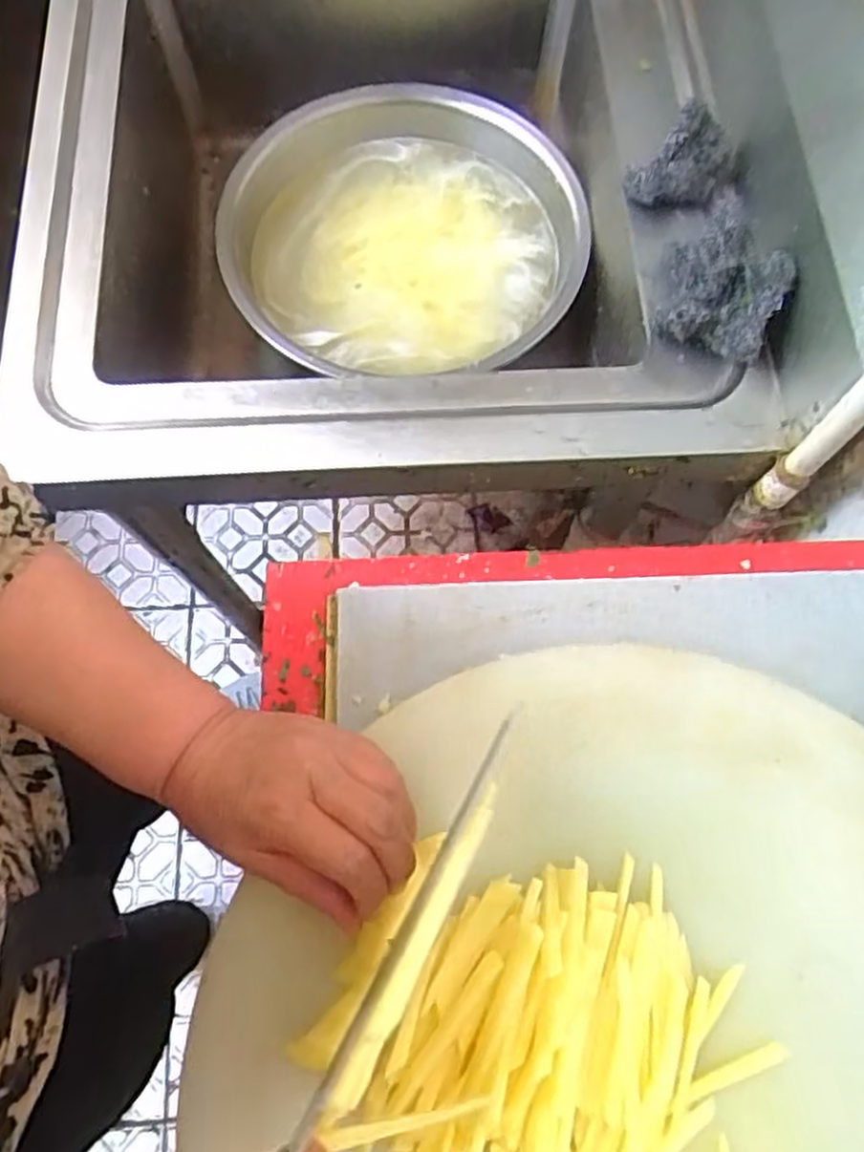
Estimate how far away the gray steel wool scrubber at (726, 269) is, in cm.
53.4
